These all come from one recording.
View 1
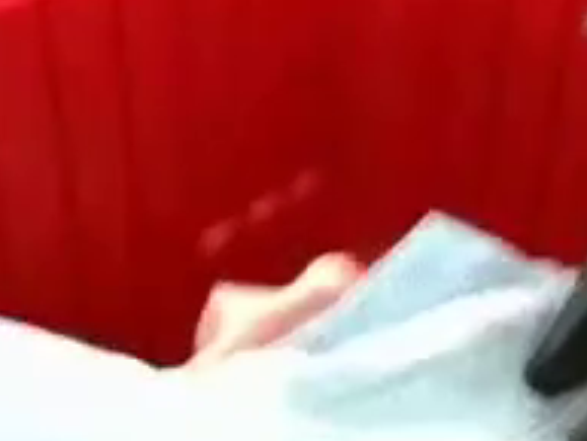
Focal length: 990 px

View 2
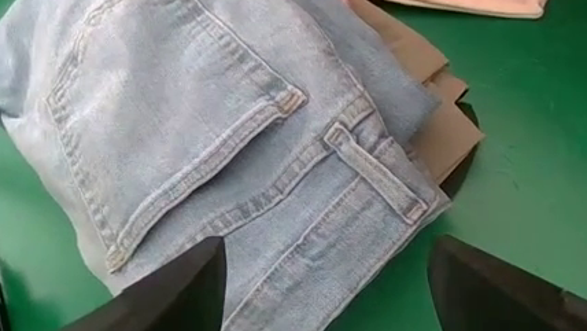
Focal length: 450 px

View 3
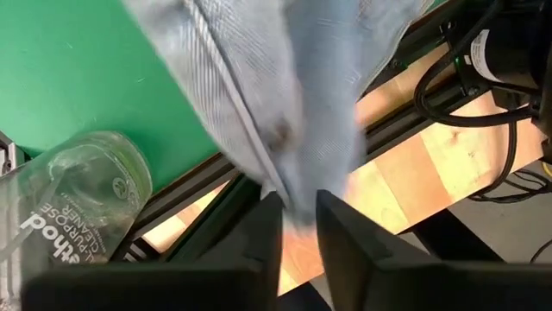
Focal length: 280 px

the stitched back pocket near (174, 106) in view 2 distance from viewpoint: 271 mm.
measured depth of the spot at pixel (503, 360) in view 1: 259 mm.
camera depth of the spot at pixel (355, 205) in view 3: 272 mm.
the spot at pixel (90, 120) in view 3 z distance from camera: 232 mm.
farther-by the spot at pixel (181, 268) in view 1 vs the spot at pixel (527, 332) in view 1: 160 mm.
